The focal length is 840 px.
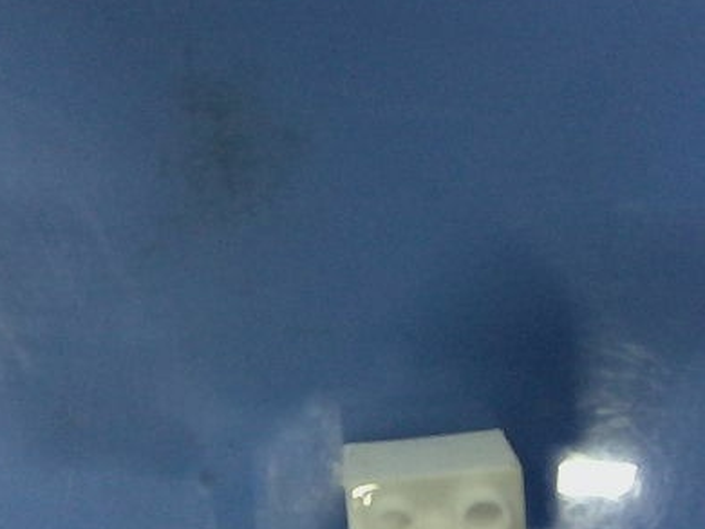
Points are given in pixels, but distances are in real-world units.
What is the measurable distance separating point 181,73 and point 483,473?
9.3cm

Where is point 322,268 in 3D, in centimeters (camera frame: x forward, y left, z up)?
(16.5, 0.6, -0.1)

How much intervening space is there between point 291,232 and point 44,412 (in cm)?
6.2

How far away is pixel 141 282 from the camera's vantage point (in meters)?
0.165

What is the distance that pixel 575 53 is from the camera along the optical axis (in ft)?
0.524

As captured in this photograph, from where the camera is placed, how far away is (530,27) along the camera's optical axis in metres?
0.159

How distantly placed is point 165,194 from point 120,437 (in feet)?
0.165

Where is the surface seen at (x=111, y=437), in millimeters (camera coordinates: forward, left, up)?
(169, 49, -35)

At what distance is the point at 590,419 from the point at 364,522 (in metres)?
0.052

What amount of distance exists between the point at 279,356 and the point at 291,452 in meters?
0.020

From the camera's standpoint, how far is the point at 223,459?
17.1cm

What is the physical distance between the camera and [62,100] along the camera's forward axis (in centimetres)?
15.9

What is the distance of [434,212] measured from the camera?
164mm

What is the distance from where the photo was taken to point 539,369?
169 mm

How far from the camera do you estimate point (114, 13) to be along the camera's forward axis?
0.157 meters

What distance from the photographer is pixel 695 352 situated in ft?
0.555

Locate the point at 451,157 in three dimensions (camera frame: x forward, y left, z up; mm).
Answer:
(162, -19, 21)

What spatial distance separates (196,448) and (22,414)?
3.5cm
